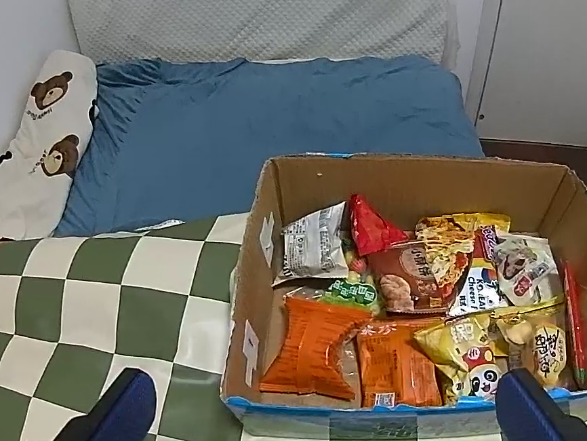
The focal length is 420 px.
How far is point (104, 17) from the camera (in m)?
1.31
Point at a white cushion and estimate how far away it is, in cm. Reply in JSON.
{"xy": [259, 5], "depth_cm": 135.3}
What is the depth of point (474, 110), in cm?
181.5
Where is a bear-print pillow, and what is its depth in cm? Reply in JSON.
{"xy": [30, 167], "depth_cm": 99.5}
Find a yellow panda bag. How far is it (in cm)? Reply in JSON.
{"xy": [463, 352], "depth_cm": 33.9}
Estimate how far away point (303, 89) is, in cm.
133.3
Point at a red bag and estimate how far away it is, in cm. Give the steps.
Pixel: (374, 222)
Edge pixels: (365, 198), (384, 251)
Apparent size = sqrt((384 - 365)^2 + (251 - 198)^2) = 56 px
Actual size ≈ 6.0 cm
Depth = focal length * actual size / apparent size = 420 * 6.0 / 56 = 45.0 cm
